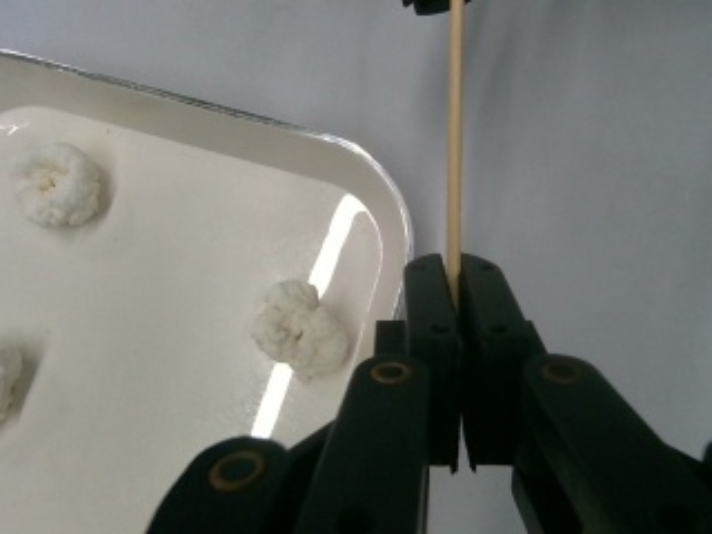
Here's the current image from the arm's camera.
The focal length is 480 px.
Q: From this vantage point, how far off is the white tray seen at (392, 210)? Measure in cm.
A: 12.6cm
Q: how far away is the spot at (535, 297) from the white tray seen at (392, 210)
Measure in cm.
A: 4.7cm
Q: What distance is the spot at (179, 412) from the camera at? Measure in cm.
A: 14.0cm
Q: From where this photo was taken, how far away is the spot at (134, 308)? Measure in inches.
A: 5.7in
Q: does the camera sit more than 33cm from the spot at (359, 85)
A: no
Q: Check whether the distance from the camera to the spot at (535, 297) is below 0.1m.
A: no
